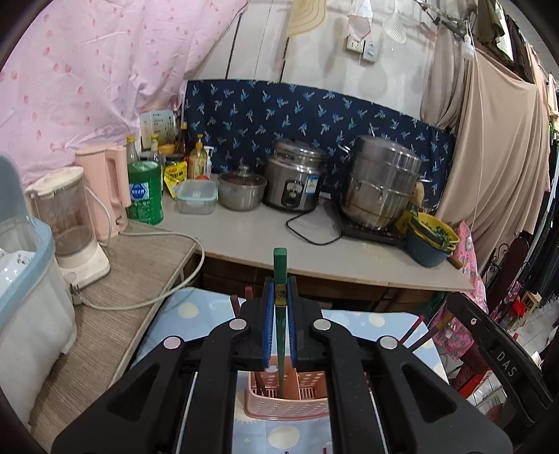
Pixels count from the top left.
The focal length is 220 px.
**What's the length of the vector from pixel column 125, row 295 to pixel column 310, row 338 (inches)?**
Estimated: 16.7 in.

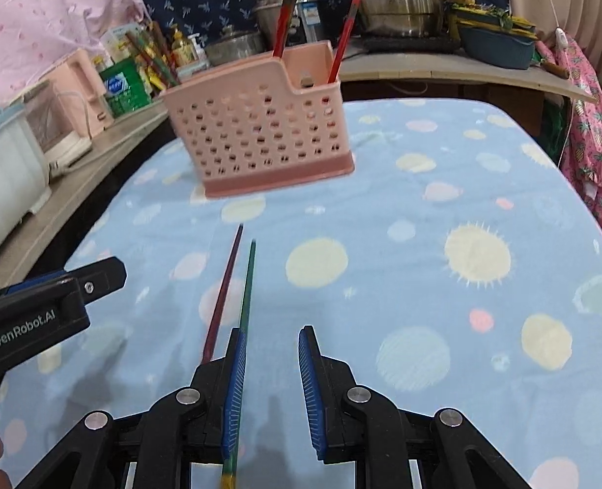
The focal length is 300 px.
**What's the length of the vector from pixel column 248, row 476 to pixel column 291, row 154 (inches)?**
Estimated: 11.8 in.

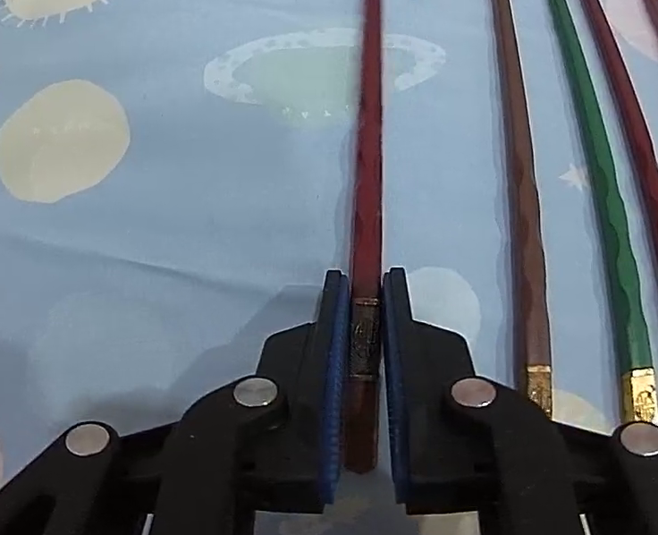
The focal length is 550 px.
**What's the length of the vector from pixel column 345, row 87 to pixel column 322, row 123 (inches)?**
Estimated: 0.6 in.

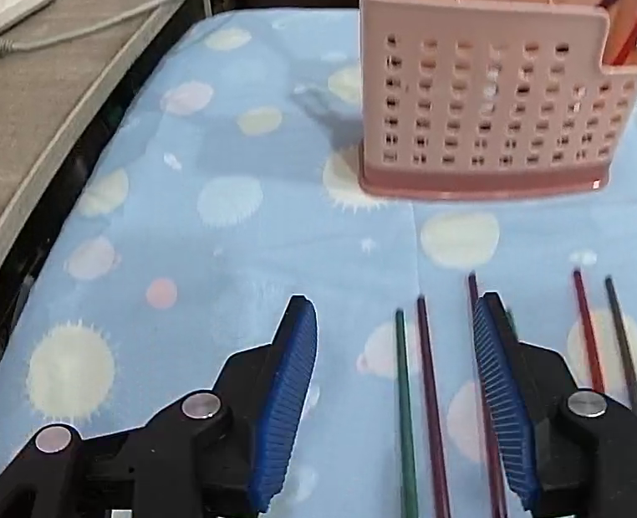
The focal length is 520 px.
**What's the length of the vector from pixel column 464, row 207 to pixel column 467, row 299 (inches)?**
Estimated: 2.8 in.

